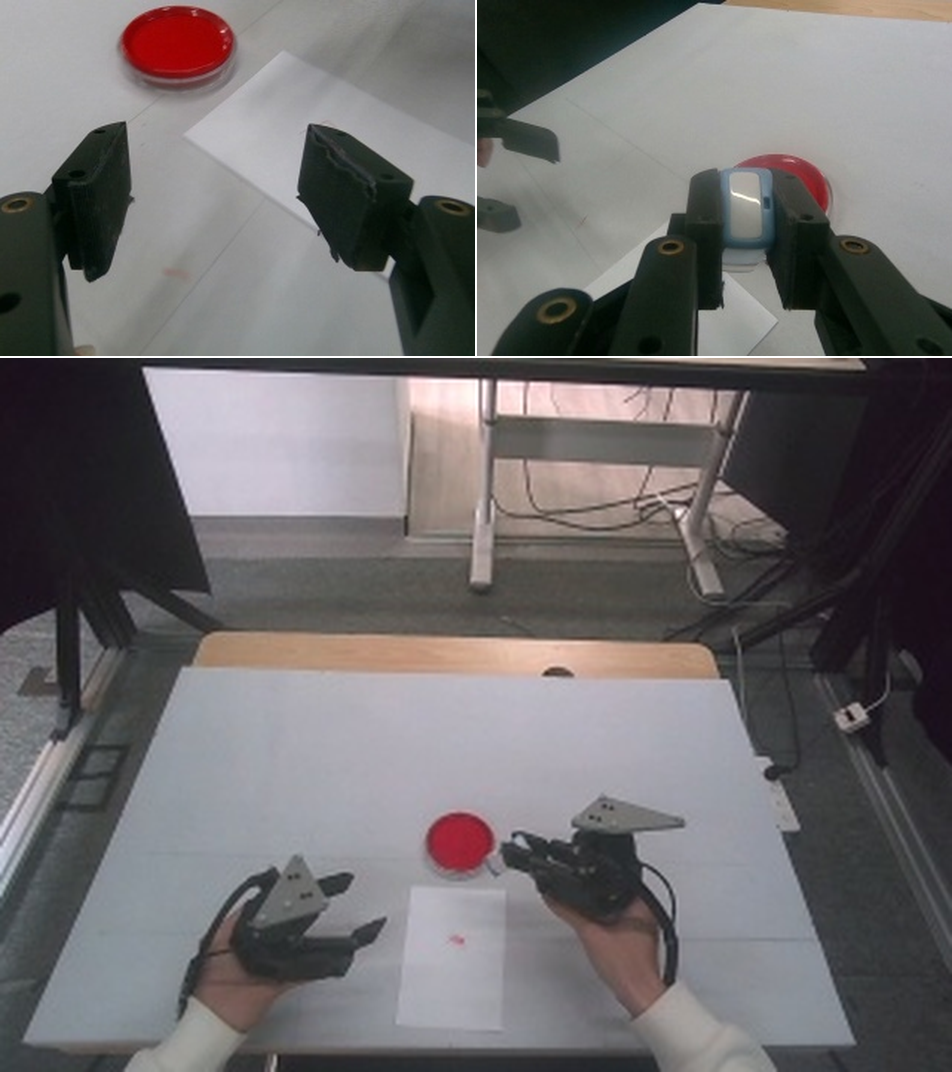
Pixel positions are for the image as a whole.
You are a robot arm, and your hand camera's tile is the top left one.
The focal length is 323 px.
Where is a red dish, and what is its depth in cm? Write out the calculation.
Location: (177, 40)
Opposite edges: (120, 46), (235, 46)
Span in pixels = 235 − 120 = 115 px
Actual span ≈ 7.5 cm
Distance from the camera = focal length × actual span ÷ span in pixels = 323 × 7.5 ÷ 115 = 21.1 cm
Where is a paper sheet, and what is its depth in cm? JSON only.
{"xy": [405, 143], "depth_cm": 18.6}
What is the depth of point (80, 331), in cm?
13.2
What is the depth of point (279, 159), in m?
0.179
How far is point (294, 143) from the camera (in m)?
0.186
